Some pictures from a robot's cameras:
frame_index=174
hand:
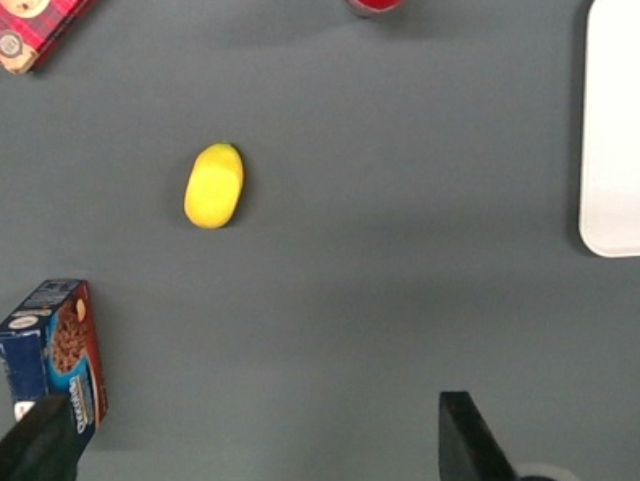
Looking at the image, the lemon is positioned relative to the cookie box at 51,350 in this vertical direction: up.
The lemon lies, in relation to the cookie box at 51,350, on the right side of it in the image.
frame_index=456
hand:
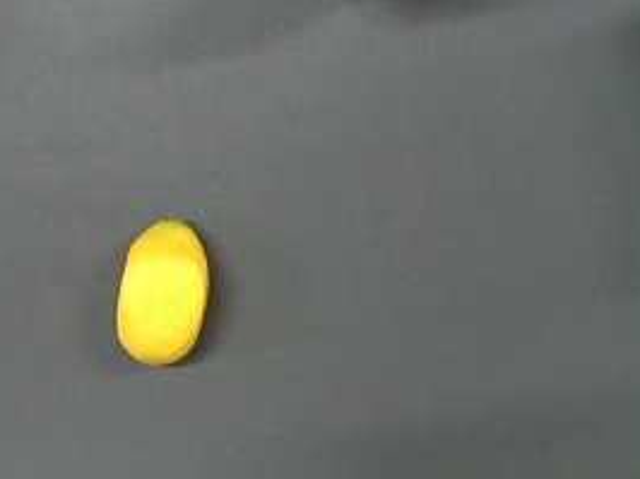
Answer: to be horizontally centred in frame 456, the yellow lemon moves right.
